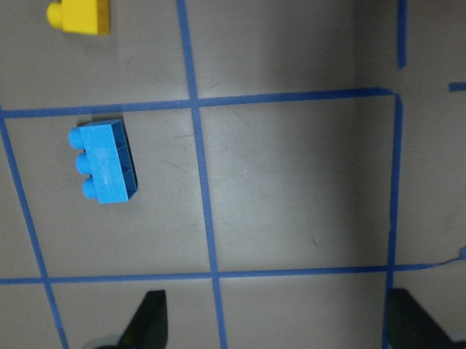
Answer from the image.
(1) From the fingertips, how far forward (along the gripper axis) is the yellow block located at (81, 11), in centimeters?
Solution: 23.3
(2) Vertical misalignment, gripper frame, to the yellow block located at (81, 11): how much and which way, in centimeters?
Solution: up: 19.1
(3) gripper to the yellow block located at (81, 11): go left or go right?
Solution: left
